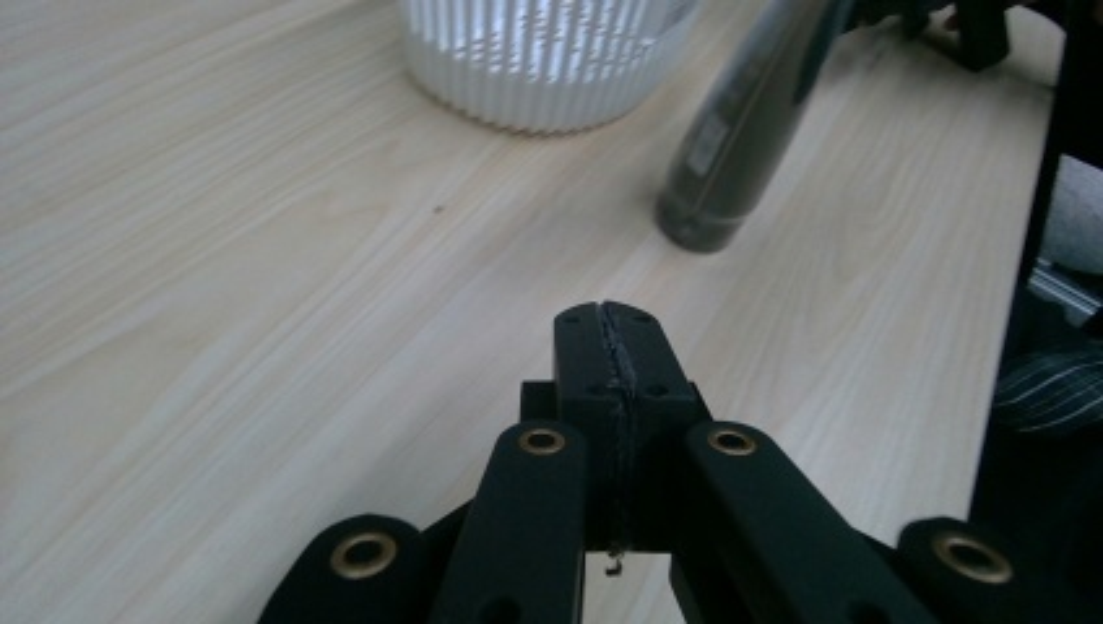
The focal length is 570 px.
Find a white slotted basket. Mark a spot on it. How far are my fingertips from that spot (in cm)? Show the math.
Where the fingertips would meet: pixel (599, 349), depth ≈ 11.4 cm
White slotted basket: pixel (544, 66), depth ≈ 22.3 cm
Ahead = object depth - fingertip depth = 22.3 - 11.4 = 10.9 cm
Right of the fingertips ≈ -1.2 cm
Down from the fingertips ≈ -10.5 cm
Distance = √(ahead² + right² + down²) = √(10.9² + (-1.2)² + (-10.5)²) = 15.2 cm
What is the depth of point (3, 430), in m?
0.160
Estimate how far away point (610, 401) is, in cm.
8.1
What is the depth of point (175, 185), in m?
0.214
